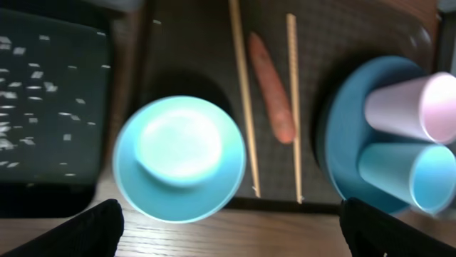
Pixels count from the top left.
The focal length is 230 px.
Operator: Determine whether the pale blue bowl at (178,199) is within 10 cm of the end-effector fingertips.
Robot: No
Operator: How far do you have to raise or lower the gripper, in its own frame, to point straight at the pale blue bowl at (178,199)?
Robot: Down by 9.9 cm
